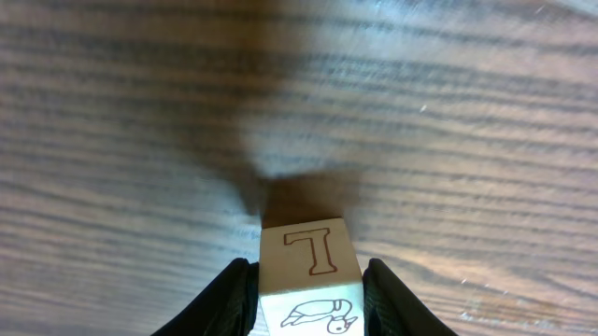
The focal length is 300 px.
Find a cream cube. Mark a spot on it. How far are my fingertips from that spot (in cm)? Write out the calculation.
Where the fingertips would meet: at (296, 276), depth ≈ 9.5 cm
Cream cube: at (310, 272), depth ≈ 8.9 cm
Forward = object depth − fingertip depth = 8.9 − 9.5 = -0.6 cm
Right of the fingertips ≈ 0.4 cm
Down from the fingertips ≈ -0.3 cm
Total distance = √(forward² + right² + down²) = √((-0.6)² + 0.4² + (-0.3)²) = 0.8 cm
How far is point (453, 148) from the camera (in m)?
0.104
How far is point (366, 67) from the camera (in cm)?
9.0
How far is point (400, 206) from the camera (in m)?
0.113
